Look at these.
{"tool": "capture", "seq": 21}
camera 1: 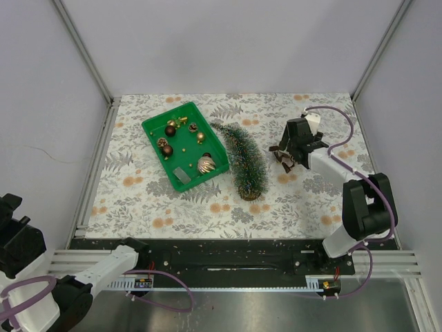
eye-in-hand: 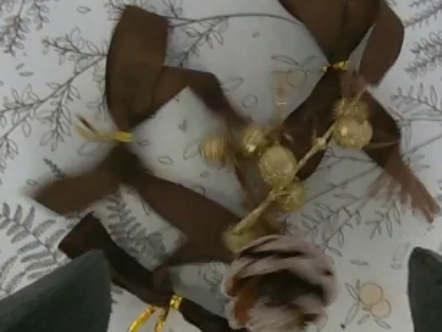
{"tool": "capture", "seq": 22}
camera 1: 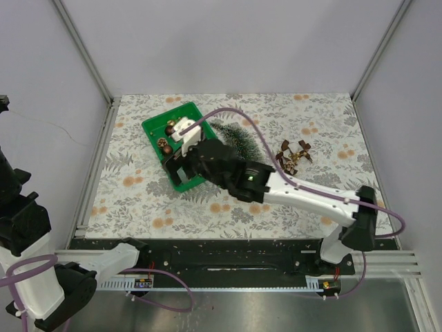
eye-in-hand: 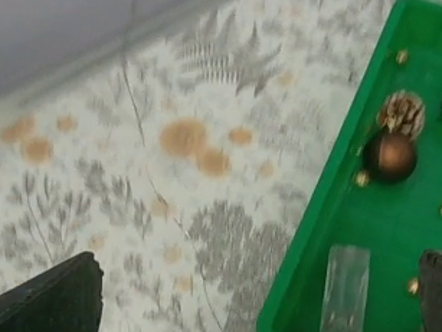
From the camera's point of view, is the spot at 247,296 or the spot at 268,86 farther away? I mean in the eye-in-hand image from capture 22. That's the spot at 268,86.
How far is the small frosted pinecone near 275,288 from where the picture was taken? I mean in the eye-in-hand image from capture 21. I'd say 202 mm.
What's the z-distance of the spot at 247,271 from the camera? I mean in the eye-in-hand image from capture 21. The camera is 202 mm from the spot at 247,271.
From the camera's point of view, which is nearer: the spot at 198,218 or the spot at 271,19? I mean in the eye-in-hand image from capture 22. The nearer one is the spot at 198,218.
